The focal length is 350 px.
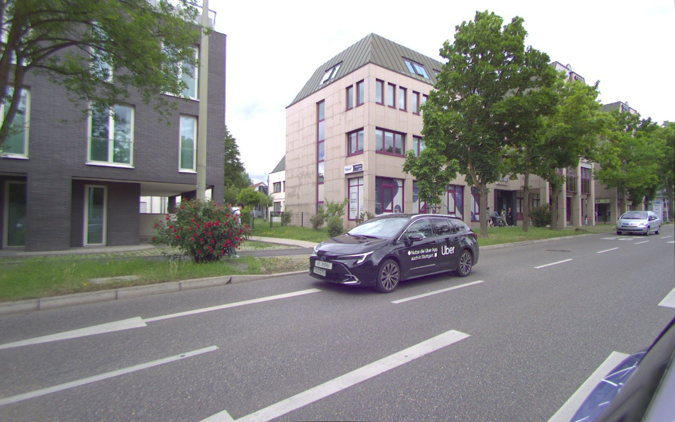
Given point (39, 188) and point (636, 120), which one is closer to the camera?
point (39, 188)

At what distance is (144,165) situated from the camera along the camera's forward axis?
617 inches

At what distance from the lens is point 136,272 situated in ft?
24.3

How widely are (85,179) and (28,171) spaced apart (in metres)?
2.32

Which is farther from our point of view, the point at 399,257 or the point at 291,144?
the point at 291,144

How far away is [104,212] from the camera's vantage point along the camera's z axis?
1615cm

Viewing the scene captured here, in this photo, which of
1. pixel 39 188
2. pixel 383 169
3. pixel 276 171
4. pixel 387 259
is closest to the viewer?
pixel 387 259

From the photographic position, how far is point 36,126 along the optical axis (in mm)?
13495

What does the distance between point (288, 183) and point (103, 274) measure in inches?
1022

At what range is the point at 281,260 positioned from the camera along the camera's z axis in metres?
10.2

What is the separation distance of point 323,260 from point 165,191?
1917cm

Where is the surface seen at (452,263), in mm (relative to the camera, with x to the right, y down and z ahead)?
(2649, 1214, 7757)

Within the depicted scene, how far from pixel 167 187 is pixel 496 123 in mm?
18982

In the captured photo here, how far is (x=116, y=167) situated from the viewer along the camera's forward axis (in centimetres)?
1501

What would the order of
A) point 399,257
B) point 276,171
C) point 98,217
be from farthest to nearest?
point 276,171 → point 98,217 → point 399,257

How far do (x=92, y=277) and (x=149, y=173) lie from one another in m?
10.1

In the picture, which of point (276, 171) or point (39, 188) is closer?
point (39, 188)

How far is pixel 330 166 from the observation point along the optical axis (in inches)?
1067

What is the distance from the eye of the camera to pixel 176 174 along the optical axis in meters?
16.4

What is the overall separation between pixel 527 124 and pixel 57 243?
22276mm

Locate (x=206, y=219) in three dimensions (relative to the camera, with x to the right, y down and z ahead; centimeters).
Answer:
(-310, 29, 858)

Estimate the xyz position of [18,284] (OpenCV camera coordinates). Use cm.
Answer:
(-509, 121, 566)

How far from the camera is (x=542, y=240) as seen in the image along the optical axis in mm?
17475
